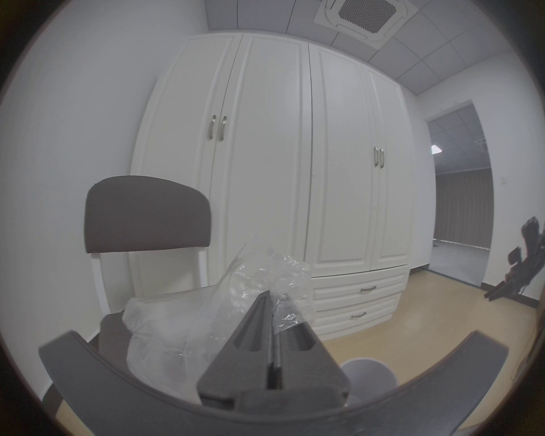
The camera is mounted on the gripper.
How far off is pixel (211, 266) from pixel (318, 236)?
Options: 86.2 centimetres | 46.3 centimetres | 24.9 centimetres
46.3 centimetres
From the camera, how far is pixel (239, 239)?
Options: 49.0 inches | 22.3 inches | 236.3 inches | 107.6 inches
22.3 inches
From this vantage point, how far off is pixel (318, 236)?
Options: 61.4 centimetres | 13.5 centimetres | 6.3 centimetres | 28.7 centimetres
61.4 centimetres
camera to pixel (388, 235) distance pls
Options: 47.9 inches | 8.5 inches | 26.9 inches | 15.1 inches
26.9 inches
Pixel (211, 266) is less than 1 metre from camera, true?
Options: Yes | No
Yes
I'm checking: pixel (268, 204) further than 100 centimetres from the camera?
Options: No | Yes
No
